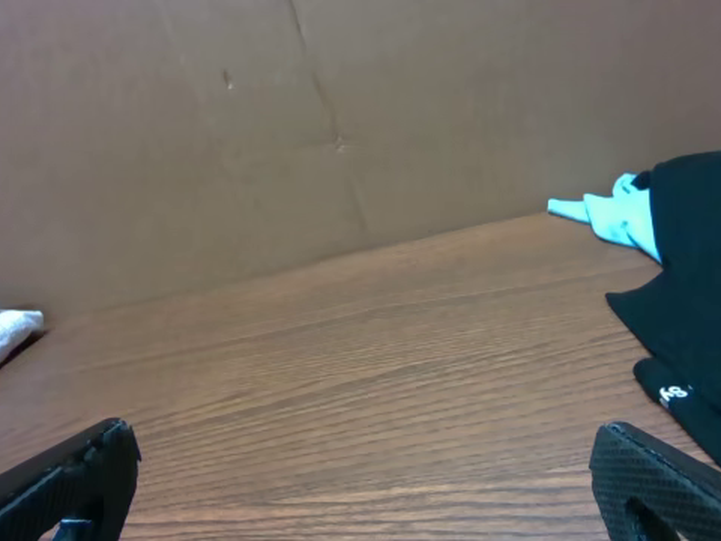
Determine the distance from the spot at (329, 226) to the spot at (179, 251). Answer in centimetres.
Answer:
About 21.7 centimetres.
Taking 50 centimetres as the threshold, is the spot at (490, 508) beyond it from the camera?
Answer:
No.
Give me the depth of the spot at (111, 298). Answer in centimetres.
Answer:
About 72.9 centimetres.
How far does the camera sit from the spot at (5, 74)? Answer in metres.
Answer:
About 0.581 metres.
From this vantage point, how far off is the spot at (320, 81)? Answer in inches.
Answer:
About 22.0 inches.
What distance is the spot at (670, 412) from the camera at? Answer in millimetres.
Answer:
About 294 millimetres.
